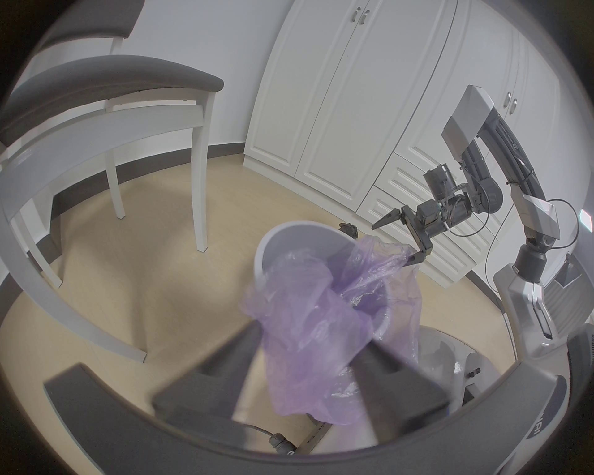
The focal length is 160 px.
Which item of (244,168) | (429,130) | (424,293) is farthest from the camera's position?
(244,168)

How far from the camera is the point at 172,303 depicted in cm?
31.1

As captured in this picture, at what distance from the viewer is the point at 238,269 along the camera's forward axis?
45.3 cm

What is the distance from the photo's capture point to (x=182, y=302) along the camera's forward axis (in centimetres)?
32.4

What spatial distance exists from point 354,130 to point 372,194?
31.9cm

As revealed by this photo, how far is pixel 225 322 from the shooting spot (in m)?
0.33

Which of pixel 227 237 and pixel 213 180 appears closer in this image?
pixel 227 237

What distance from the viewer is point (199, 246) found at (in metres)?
0.43

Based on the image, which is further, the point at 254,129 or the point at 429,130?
the point at 254,129

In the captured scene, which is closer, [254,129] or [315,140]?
[315,140]

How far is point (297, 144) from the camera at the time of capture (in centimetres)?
78.6

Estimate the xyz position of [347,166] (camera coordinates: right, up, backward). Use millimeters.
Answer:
(249, 353, -734)

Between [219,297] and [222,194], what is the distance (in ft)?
1.65

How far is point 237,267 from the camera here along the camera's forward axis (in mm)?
457

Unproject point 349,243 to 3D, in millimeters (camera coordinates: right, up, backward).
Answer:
(107, -10, -317)

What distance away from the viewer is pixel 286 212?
762 millimetres

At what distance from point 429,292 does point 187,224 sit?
116.6 cm

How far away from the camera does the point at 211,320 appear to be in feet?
1.06

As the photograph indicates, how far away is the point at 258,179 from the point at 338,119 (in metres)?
0.56

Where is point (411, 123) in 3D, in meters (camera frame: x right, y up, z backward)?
(0.496, 0.495, -0.504)

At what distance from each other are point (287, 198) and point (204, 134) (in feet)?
2.09

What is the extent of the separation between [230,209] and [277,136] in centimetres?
50.6

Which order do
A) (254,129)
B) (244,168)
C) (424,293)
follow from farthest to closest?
1. (244,168)
2. (254,129)
3. (424,293)
